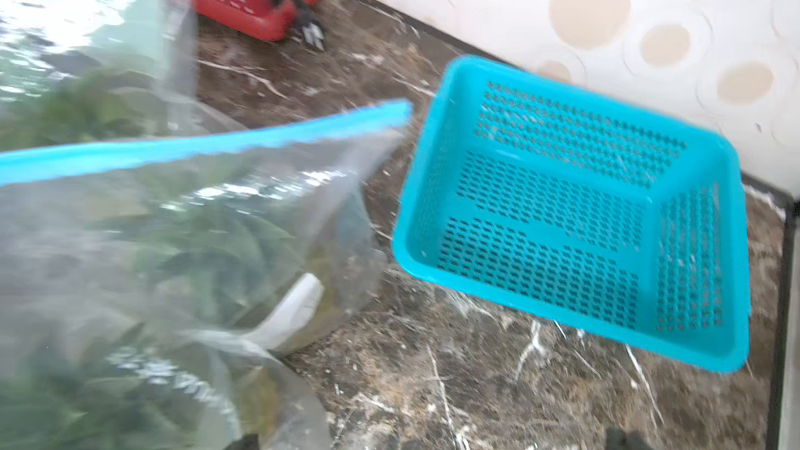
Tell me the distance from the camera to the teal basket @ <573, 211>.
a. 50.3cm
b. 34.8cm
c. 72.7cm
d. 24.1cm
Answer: a
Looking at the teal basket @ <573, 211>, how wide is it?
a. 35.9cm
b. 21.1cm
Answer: a
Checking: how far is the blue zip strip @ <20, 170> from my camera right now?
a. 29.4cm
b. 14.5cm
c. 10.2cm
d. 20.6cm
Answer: b
